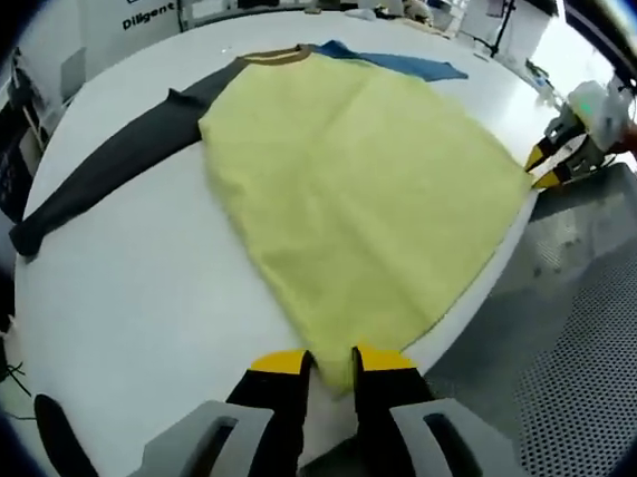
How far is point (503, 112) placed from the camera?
13.41 inches

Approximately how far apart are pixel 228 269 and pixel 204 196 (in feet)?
0.212

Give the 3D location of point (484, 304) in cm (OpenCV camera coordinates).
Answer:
(12.4, 5.0, 14.1)

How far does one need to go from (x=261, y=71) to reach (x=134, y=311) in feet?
1.045

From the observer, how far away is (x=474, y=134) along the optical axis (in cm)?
25.1

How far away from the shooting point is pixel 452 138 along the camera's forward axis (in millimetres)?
233

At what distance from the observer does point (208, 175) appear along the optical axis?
0.175 meters

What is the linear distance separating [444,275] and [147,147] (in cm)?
29.8

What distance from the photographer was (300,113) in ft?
0.724

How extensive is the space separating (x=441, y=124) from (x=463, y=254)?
7.20 inches

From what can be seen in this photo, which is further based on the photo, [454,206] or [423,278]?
[454,206]

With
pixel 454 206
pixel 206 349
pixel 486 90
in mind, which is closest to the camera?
pixel 206 349

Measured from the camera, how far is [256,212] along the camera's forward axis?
0.158 m

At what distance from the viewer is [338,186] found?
0.577ft

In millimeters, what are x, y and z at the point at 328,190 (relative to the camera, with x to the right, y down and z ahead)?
(7, -36, 173)

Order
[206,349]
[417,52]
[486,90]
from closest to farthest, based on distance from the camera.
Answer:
[206,349]
[486,90]
[417,52]

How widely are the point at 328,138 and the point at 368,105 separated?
73mm

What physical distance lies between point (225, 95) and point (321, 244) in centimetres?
22.8

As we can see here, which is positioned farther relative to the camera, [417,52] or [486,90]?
[417,52]

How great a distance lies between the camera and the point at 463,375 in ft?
0.377

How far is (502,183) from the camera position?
20.9 cm

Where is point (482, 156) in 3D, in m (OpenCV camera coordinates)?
(0.200, -0.102, 0.227)

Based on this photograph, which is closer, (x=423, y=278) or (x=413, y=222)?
(x=423, y=278)
